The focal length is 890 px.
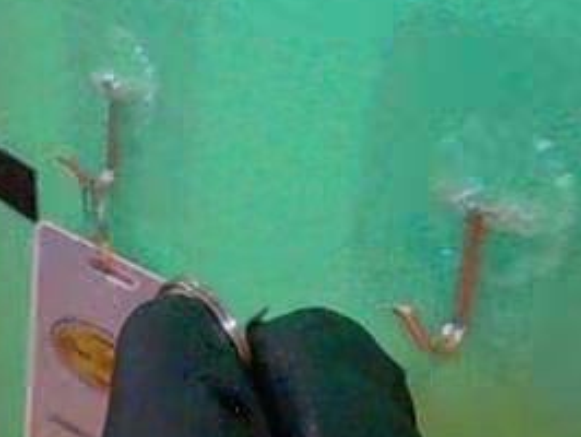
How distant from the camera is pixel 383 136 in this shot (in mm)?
164

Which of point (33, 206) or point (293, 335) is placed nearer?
point (293, 335)

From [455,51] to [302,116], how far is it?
0.04 meters

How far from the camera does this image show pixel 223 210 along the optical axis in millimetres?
203

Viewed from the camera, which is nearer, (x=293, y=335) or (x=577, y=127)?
(x=293, y=335)

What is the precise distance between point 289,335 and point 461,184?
0.247 feet

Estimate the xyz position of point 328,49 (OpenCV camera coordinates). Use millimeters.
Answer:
(7, -32, 170)

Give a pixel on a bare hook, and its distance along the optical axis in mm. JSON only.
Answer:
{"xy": [448, 339], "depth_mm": 164}

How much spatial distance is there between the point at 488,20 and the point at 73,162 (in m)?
0.14

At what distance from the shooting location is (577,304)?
0.481 ft

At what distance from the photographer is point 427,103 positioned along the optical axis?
0.16 metres

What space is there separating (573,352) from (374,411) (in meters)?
0.08

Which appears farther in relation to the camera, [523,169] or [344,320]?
[523,169]

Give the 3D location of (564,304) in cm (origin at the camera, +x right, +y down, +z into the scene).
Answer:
(4.4, 1.4, 14.8)

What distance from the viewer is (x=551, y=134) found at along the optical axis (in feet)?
0.46

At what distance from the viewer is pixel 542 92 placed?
0.464ft

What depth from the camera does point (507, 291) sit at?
15.4cm

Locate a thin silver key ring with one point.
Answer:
(206, 296)

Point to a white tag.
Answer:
(70, 352)

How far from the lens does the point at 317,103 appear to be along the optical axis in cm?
17.5
